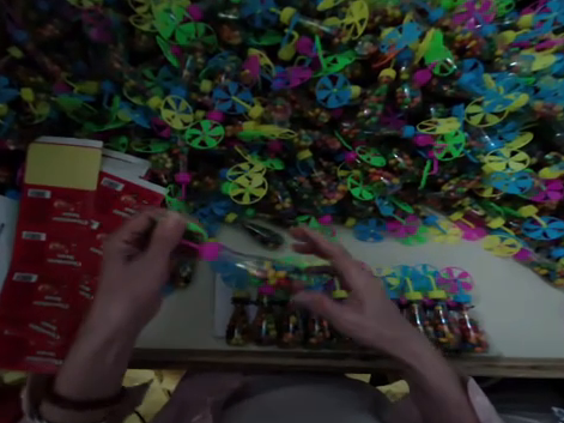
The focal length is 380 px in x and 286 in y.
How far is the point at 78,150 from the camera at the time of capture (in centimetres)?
42.0

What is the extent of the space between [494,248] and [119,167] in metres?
0.48

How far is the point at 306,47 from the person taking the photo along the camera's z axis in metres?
0.44

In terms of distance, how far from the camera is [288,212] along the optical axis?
1.498 feet

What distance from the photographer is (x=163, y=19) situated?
1.432ft

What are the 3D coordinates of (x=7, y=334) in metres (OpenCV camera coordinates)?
(-0.307, 0.180, 0.381)

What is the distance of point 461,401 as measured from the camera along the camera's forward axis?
0.29 meters

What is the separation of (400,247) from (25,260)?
1.505 feet

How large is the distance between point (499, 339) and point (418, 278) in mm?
154

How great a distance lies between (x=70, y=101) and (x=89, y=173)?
4.16 inches

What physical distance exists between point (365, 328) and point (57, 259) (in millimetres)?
347

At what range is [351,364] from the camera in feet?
1.36

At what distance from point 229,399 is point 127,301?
0.702 feet

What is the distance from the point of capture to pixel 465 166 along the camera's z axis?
49.8cm

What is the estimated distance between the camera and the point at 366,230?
1.636 feet

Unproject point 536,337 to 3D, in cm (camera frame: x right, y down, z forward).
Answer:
(31.5, 20.9, 47.9)

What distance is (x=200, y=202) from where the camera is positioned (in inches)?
18.34

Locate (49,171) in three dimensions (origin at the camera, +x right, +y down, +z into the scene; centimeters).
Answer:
(-26.2, -5.8, 41.8)
